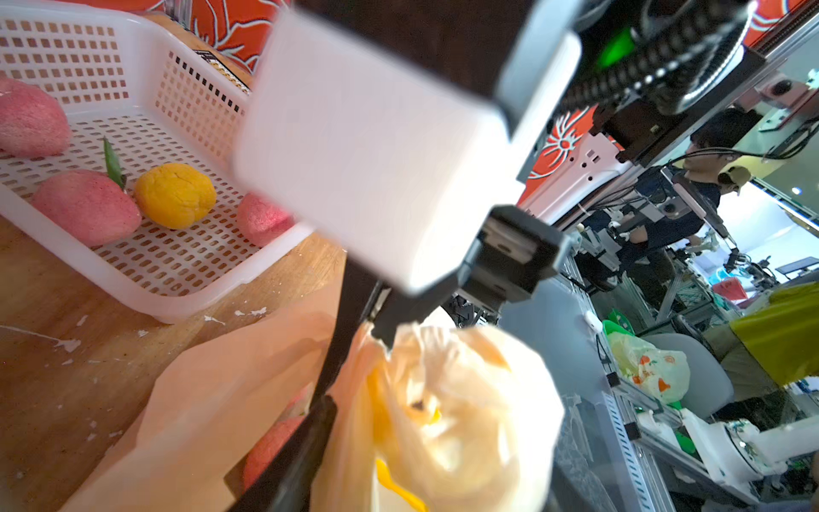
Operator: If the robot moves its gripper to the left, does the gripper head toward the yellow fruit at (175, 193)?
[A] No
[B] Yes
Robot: [B] Yes
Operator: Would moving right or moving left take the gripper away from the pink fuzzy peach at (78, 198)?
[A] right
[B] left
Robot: [A] right
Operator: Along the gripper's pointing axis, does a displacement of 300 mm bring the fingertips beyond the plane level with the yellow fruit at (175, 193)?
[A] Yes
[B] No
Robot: [A] Yes
